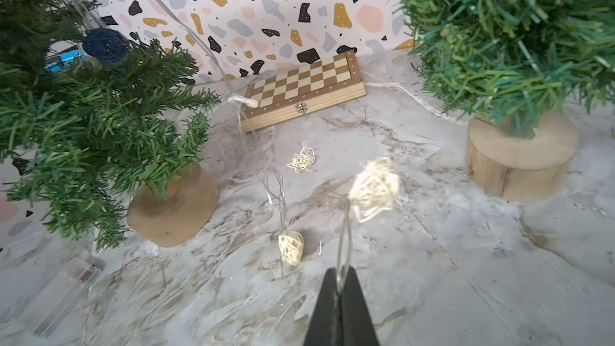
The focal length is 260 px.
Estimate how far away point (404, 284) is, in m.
0.242
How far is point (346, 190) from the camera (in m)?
0.335
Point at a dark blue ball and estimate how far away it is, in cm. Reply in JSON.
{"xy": [106, 45], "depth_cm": 23.8}
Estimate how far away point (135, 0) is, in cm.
62.4
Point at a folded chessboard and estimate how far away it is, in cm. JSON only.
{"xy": [304, 88], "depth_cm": 47.9}
